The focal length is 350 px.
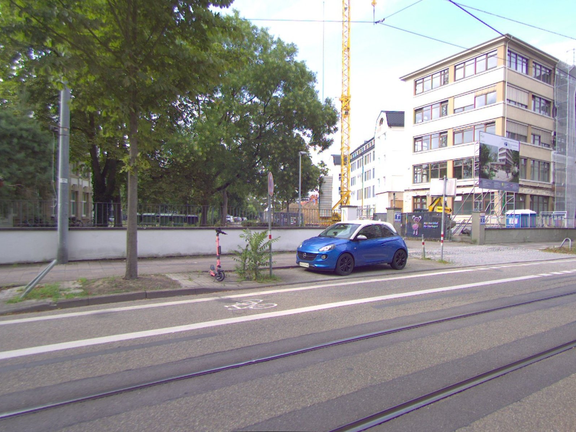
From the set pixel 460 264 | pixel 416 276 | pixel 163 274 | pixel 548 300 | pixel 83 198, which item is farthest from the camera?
pixel 83 198

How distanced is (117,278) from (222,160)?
12314 mm

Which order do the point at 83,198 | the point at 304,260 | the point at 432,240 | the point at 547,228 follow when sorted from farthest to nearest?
the point at 83,198 > the point at 547,228 > the point at 432,240 > the point at 304,260

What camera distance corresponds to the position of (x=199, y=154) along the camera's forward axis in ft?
59.7

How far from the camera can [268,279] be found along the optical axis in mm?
8629

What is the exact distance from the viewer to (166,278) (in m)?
7.90

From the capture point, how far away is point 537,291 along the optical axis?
7632 millimetres

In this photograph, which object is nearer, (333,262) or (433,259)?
(333,262)

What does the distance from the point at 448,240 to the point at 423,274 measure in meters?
14.3

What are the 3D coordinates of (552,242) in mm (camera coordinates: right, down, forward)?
(16797, 1621, 23214)

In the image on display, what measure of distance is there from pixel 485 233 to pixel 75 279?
74.7ft

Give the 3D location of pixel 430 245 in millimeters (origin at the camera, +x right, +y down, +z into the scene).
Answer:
(7370, 1495, 18749)

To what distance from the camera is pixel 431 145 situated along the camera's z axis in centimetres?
4868

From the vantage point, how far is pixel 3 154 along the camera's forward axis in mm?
13654

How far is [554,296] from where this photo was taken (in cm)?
706

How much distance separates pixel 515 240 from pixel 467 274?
17390 mm

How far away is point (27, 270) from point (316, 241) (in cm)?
740

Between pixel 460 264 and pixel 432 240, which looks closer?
pixel 460 264

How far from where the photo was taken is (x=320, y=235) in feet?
34.1

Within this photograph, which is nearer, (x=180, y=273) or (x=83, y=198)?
(x=180, y=273)

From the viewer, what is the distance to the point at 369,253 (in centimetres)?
1050

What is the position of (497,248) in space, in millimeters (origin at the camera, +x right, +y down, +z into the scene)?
(10725, 1624, 18618)

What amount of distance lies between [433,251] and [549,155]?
42.7 metres
